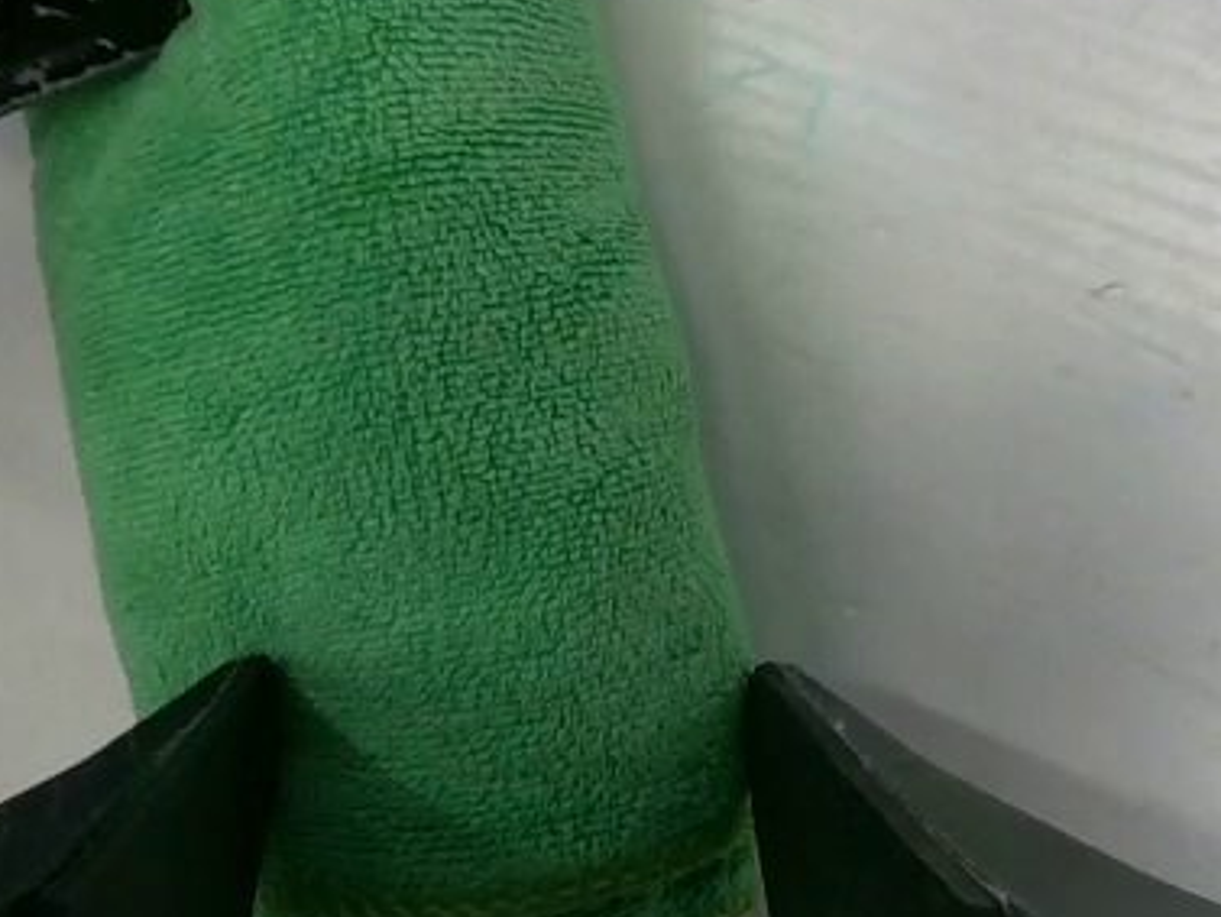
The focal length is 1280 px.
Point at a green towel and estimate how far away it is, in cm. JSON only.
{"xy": [377, 377], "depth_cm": 13.4}
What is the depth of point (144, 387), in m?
0.144
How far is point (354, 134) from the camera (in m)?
0.134
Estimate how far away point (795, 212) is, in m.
0.158
